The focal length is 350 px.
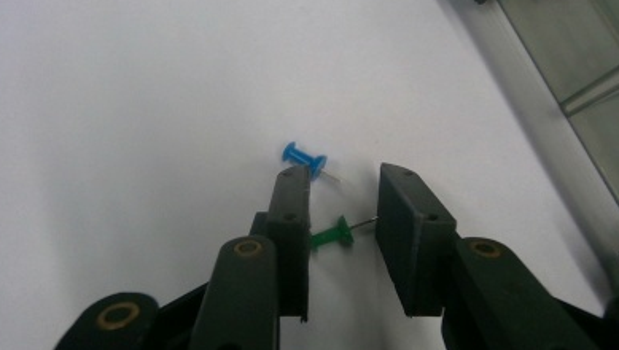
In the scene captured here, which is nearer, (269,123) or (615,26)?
(615,26)

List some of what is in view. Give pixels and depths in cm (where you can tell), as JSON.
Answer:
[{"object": "blue pushpin", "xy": [306, 159]}, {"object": "green pushpin", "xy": [333, 234], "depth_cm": 10.8}]

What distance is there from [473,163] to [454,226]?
0.171ft

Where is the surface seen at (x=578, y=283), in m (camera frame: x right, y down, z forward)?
(0.082, 0.033, 0.103)

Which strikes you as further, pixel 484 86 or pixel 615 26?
pixel 484 86

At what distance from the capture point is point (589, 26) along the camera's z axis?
106 millimetres

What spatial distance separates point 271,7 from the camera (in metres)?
0.13

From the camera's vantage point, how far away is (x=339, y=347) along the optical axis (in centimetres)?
10.3

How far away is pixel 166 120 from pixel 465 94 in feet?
0.34

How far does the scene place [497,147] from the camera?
0.11m

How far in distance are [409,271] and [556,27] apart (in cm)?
9.8

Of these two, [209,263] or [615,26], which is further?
[209,263]

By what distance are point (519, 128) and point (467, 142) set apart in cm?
1.8

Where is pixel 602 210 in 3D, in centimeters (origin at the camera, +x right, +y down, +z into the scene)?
(9.2, 1.1, 10.7)

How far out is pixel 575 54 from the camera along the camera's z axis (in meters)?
0.10

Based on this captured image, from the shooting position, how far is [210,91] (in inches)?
4.84

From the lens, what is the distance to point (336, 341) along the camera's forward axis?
10.3 centimetres

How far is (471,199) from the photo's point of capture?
110 millimetres
